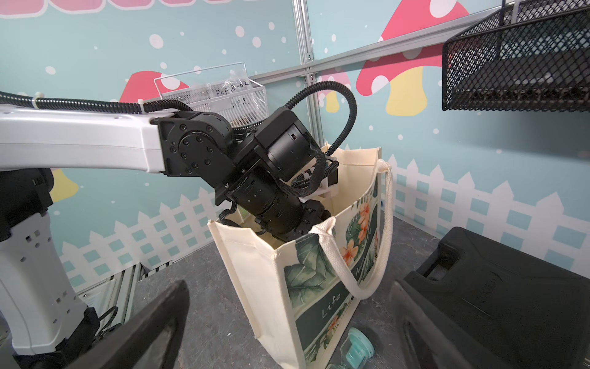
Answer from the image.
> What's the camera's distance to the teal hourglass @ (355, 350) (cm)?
32.7 cm
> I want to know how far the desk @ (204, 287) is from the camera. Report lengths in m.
0.524 m
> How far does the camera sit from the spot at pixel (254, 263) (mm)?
266 mm
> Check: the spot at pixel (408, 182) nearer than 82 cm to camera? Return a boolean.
true
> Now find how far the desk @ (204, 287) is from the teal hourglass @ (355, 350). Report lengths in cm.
37.7 cm
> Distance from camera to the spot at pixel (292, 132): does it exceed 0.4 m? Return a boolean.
false
